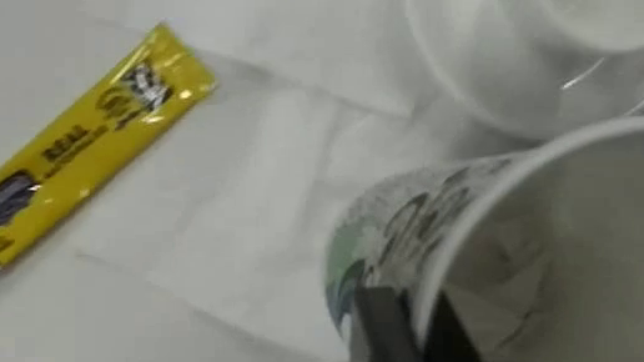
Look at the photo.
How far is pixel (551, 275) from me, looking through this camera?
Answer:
246 mm
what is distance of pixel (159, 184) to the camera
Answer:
318 mm
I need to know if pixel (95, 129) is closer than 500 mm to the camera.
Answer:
Yes
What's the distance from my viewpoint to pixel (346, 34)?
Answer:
329 mm
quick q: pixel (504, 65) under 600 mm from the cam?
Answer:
Yes
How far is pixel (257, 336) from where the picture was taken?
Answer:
332 mm
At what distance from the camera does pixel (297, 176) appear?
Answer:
329 mm
